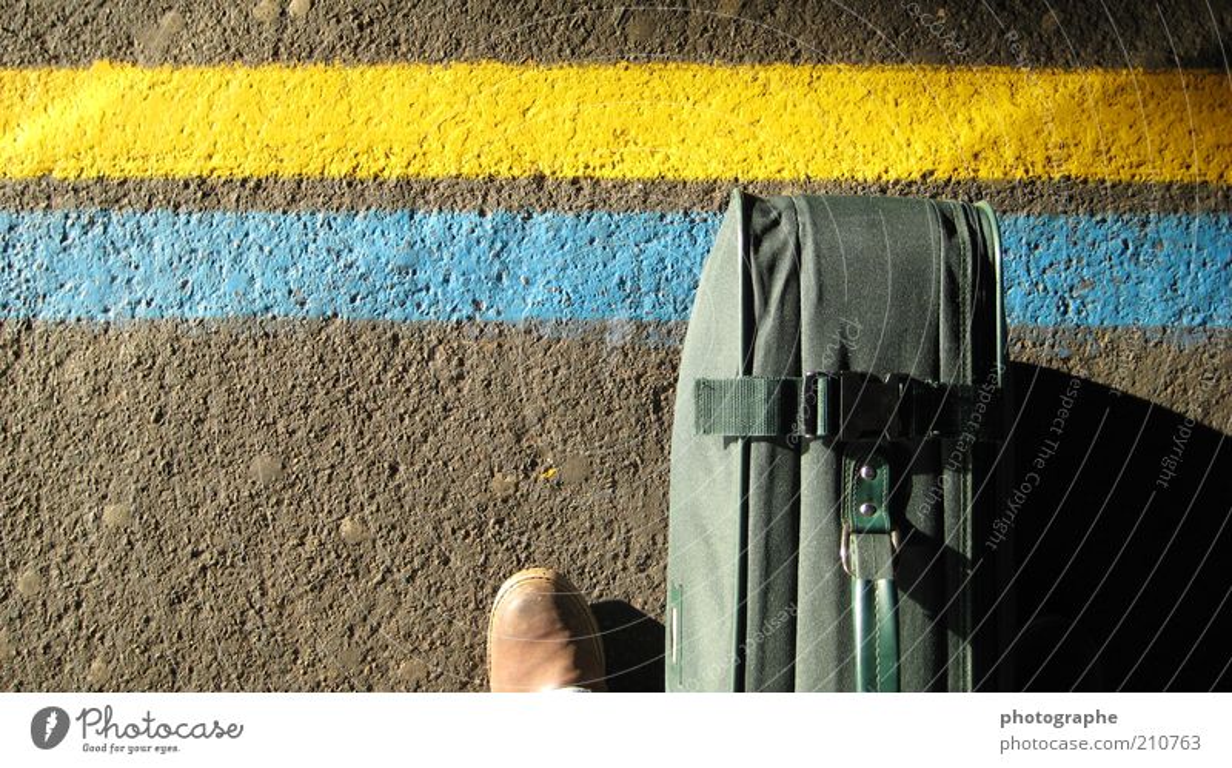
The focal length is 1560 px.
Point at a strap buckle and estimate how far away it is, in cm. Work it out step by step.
Pixel: (855, 407)
Edges: (801, 404), (910, 408)
Apparent size = sqrt((910 - 801)^2 + (408 - 404)^2) = 109 px
Real size ≈ 7.5 cm
Depth = focal length * real size / apparent size = 1560 * 7.5 / 109 = 107.3 cm
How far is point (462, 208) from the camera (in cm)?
143.1
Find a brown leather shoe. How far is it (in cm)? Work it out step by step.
Pixel: (542, 636)
Edges: (512, 576), (570, 687)
Apparent size = sqrt((570 - 512)^2 + (687 - 576)^2) = 125 px
Real size ≈ 11.2 cm
Depth = focal length * real size / apparent size = 1560 * 11.2 / 125 = 139.8 cm
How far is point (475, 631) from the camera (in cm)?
141.9
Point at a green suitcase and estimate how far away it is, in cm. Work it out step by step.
Pixel: (841, 454)
Edges: (818, 690), (864, 200)
Apparent size = sqrt((864 - 818)^2 + (690 - 200)^2) = 492 px
Real size ≈ 34.4 cm
Depth = focal length * real size / apparent size = 1560 * 34.4 / 492 = 109.1 cm
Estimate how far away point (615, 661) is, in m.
1.428
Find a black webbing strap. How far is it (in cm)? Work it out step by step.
Pixel: (832, 408)
Edges: (693, 405), (989, 420)
Apparent size = sqrt((989 - 693)^2 + (420 - 405)^2) = 296 px
Real size ≈ 20.3 cm
Depth = focal length * real size / apparent size = 1560 * 20.3 / 296 = 107.0 cm
